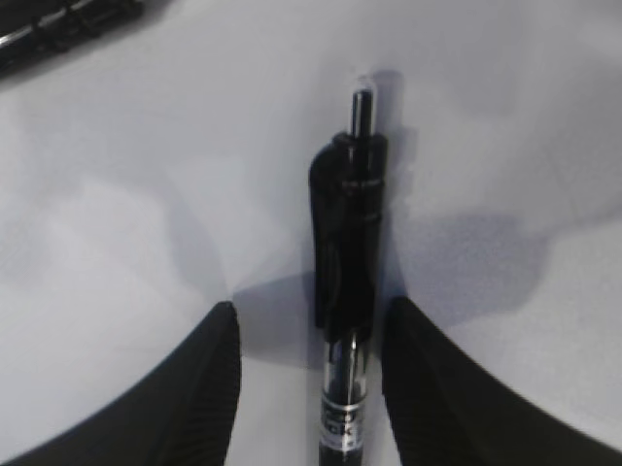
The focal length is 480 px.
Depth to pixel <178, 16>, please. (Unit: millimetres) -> Approximately 94 mm.
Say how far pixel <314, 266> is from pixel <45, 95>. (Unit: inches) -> Straight line: 2.8 in.
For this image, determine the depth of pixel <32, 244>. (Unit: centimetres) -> It's 11.9 cm away.
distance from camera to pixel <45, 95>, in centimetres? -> 10.3 cm, roughly.
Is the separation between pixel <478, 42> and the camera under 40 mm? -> No.
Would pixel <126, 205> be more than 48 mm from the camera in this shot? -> Yes.
